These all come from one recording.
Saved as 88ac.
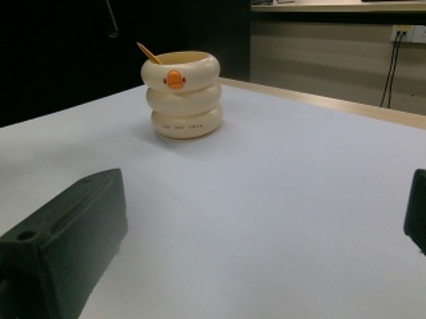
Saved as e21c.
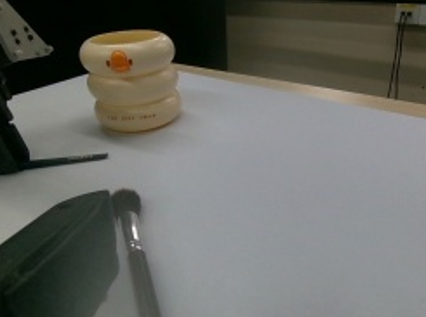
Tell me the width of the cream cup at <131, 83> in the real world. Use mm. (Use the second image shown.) 99
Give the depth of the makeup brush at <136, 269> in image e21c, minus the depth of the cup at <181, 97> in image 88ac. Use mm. -121
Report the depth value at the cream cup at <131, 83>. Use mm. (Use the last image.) 399
